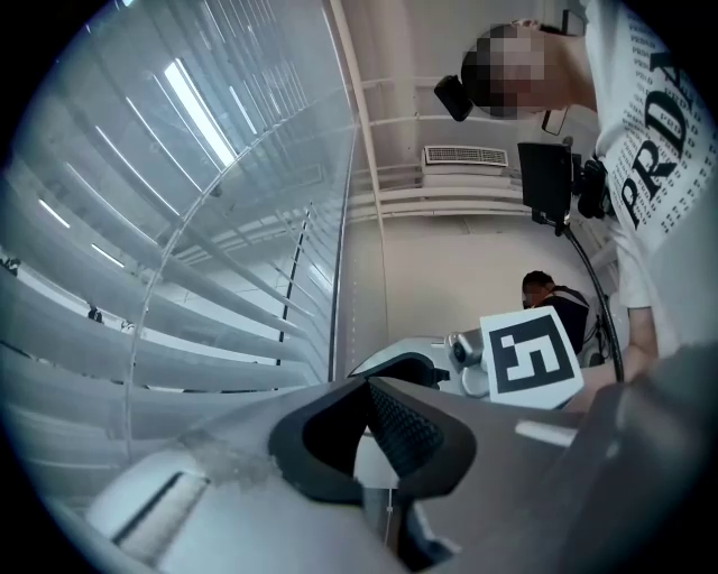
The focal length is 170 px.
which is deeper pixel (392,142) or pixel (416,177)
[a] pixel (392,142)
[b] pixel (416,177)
b
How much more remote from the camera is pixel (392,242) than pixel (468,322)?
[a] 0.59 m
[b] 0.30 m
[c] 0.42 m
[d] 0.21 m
c
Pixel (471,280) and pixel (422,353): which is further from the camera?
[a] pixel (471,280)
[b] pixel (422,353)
a
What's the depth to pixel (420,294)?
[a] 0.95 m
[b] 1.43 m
b
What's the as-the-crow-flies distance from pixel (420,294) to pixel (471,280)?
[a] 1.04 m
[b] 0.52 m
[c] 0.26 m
b
